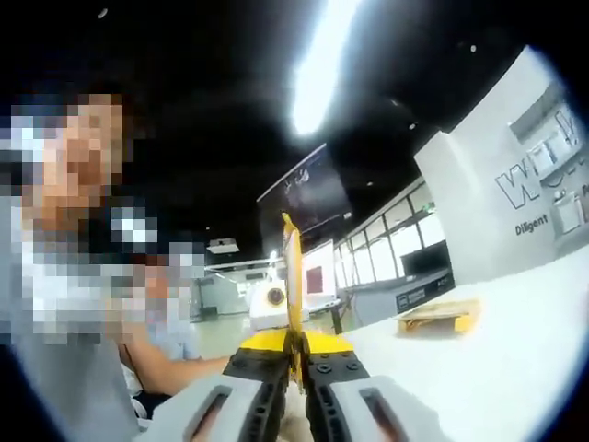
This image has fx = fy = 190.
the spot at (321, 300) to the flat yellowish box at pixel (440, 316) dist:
0.49m.
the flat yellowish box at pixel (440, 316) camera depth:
0.36m.
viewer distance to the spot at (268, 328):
0.23m.
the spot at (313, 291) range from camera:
0.87m.
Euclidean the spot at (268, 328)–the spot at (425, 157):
3.16m.
